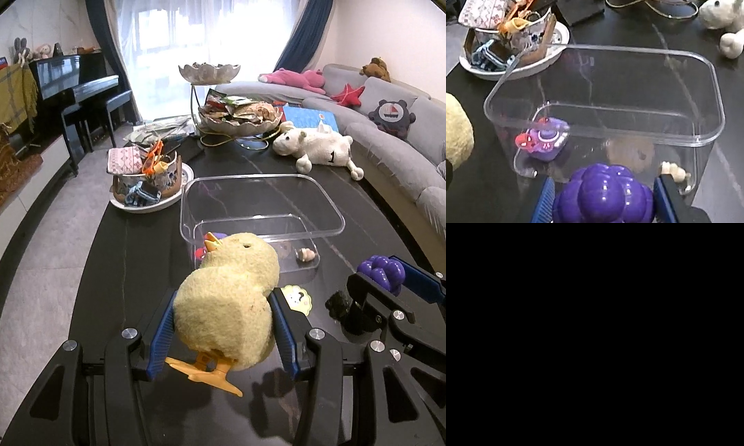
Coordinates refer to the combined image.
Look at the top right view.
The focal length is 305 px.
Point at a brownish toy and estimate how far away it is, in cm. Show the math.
Pixel: (631, 152)
Opposite edges: (605, 153), (654, 155)
Size in the image = sqrt((654 - 605)^2 + (155 - 153)^2) = 49 px
Physical size ≈ 4.5 cm
Distance = focal length * physical size / size in the image = 305 * 4.5 / 49 = 28.0 cm
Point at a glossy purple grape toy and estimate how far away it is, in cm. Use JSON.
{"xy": [604, 206], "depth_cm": 9.6}
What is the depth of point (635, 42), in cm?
57.3
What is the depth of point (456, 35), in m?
1.590
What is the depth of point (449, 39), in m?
1.559
